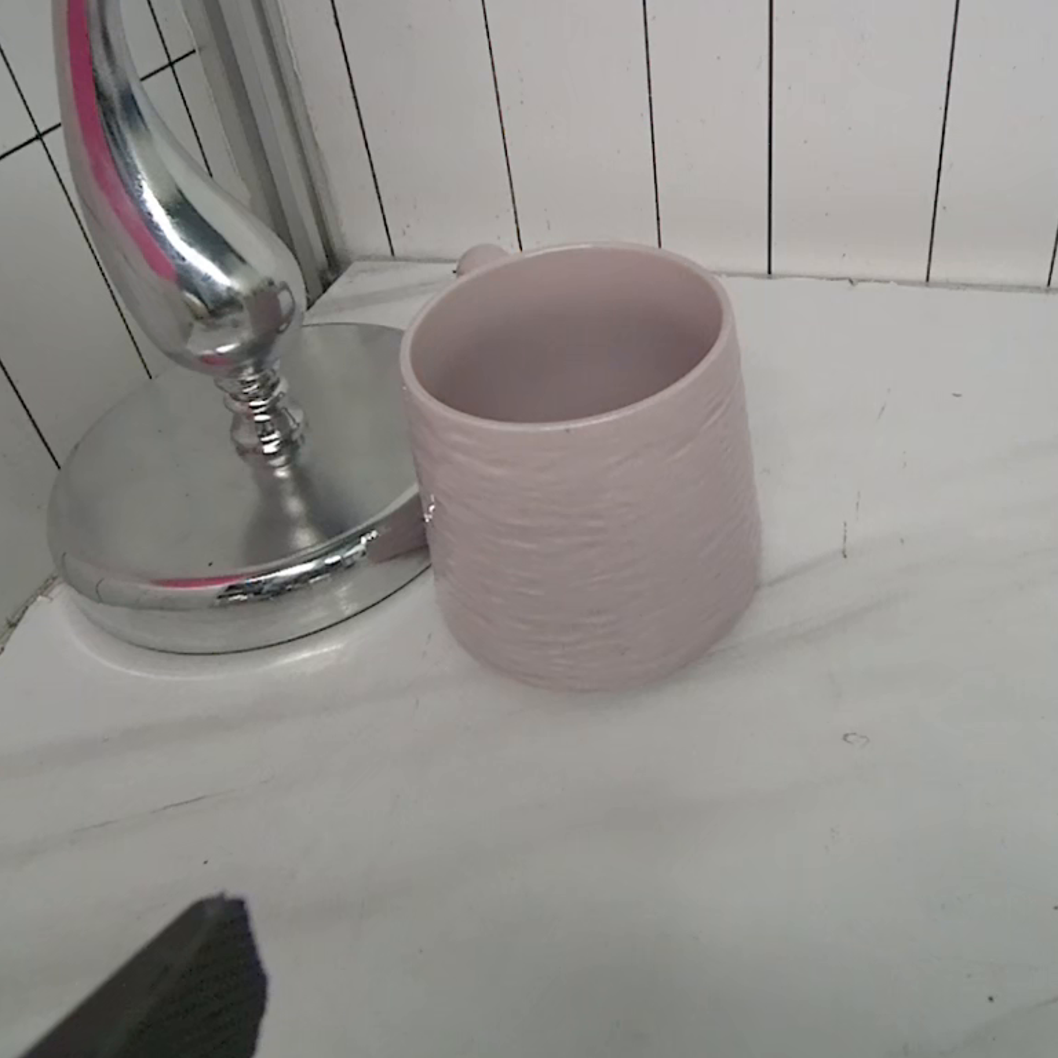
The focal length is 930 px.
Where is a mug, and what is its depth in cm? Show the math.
Pixel: (624, 565)
Edges: (419, 482), (750, 442)
Apparent size = sqrt((750 - 419)^2 + (482 - 442)^2) = 333 px
Physical size: about 8.6 cm
Depth = focal length * physical size / apparent size = 930 * 8.6 / 333 = 24.0 cm
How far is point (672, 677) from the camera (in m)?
0.254
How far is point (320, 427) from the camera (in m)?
0.309
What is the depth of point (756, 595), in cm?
27.6
